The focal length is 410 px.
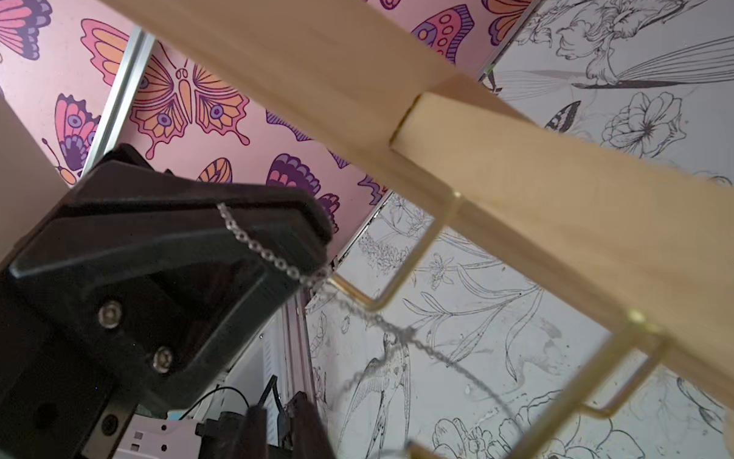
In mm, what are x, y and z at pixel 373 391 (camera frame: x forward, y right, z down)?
(495, 1, 170)

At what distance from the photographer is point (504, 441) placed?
362mm

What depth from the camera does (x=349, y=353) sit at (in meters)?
0.553

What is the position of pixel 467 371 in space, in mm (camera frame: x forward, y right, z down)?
(408, 84, 116)

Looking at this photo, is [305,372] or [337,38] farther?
[305,372]

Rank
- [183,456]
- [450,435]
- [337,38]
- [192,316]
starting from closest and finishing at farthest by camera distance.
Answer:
[337,38]
[192,316]
[450,435]
[183,456]

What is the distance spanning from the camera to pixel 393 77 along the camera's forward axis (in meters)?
0.092

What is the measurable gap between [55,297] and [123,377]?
32 millimetres

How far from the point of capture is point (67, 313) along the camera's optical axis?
0.088 metres

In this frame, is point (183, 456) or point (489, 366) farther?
point (183, 456)

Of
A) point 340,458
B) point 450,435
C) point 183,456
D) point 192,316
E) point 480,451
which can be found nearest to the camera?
point 192,316

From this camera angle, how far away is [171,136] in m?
0.556

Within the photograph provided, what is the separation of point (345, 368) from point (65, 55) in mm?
536

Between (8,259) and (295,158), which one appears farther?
(295,158)

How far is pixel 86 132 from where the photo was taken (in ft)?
1.715

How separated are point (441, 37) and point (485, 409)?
42.6 centimetres

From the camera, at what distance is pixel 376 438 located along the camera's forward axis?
465 mm

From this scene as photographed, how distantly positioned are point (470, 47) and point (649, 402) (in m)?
0.442

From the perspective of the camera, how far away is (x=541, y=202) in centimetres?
6.7

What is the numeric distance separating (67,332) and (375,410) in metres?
0.427

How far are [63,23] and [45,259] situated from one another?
21.24 inches

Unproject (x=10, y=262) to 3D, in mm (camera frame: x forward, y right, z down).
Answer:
(85, -86, 8)

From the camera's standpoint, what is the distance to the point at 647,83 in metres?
0.371
